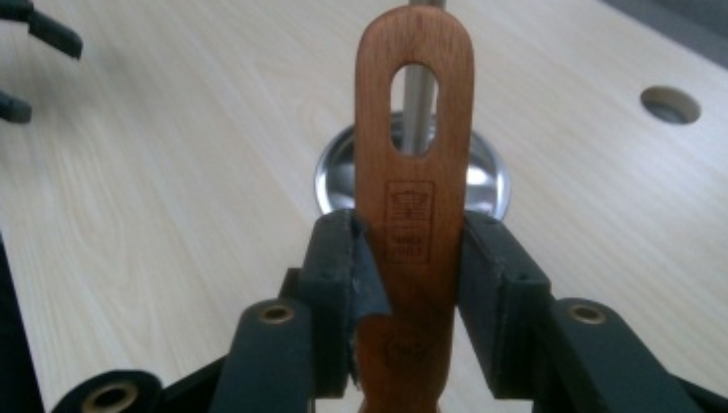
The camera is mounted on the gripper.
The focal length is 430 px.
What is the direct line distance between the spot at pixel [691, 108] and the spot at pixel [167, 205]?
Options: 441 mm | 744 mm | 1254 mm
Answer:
441 mm
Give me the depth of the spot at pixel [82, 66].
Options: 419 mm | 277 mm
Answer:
419 mm
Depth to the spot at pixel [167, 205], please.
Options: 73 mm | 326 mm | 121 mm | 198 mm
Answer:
326 mm
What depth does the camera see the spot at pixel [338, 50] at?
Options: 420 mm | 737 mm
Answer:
420 mm
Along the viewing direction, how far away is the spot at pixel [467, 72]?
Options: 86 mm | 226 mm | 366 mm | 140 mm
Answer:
86 mm
